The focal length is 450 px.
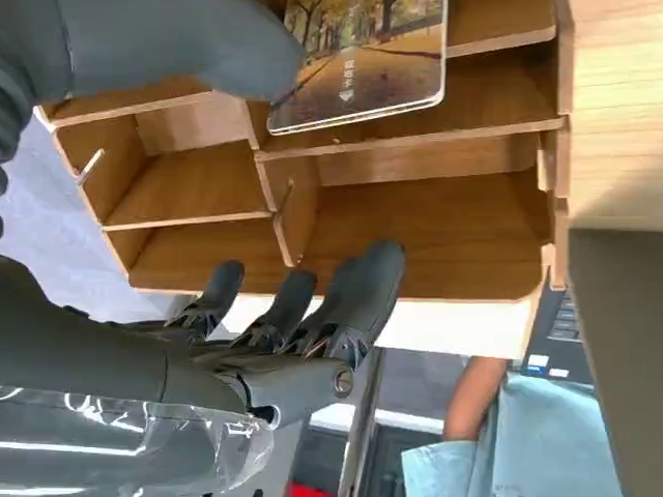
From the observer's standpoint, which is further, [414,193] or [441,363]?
[441,363]

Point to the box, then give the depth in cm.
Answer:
(444, 233), 18.5 cm

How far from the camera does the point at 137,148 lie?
0.245 meters

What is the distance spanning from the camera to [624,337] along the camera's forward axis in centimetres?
21.7

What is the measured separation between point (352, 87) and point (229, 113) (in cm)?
10.4

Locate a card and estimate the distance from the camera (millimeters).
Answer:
(365,64), 135 millimeters

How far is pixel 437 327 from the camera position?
49.5 centimetres

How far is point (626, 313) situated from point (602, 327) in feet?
0.066

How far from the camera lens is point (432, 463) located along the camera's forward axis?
78.0 cm

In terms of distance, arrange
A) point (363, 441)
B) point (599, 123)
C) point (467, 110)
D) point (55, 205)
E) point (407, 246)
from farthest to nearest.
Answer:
1. point (55, 205)
2. point (363, 441)
3. point (599, 123)
4. point (407, 246)
5. point (467, 110)

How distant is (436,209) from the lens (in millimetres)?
194

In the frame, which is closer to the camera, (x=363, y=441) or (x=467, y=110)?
(x=467, y=110)

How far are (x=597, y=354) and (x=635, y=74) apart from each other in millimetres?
139

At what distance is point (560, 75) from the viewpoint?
5.02 inches

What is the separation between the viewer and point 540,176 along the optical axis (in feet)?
0.606

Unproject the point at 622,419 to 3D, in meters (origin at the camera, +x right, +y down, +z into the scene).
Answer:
(0.109, 0.064, 0.173)

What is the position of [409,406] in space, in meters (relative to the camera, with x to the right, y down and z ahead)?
(0.551, 1.125, 3.213)

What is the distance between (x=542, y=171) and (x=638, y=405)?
9.8 cm

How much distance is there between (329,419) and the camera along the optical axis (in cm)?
343.7
